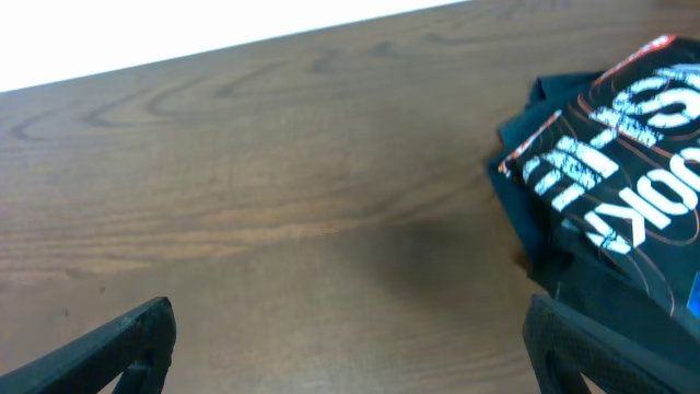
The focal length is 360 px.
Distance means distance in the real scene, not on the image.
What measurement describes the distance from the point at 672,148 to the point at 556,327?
246 millimetres

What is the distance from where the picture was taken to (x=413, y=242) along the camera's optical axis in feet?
1.151

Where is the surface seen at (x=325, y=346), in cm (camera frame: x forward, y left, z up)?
(31.1, 1.9, -13.2)

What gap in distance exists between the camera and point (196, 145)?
45.7 cm

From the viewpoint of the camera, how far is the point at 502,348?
29.2 cm

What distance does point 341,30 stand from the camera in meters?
0.542

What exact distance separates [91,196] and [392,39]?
17.78 inches

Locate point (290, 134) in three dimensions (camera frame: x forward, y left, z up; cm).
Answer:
(44.6, 7.1, 7.7)

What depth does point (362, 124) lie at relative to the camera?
43.8cm

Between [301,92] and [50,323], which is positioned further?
[301,92]

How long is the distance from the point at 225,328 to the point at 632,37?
59.9cm

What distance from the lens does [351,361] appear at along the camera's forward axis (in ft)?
0.990

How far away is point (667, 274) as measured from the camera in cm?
21.8

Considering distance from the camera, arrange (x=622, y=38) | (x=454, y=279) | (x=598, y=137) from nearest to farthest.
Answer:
(x=598, y=137) → (x=454, y=279) → (x=622, y=38)

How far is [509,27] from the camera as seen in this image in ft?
1.627

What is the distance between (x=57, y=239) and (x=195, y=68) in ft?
0.976

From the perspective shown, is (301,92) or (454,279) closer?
(454,279)
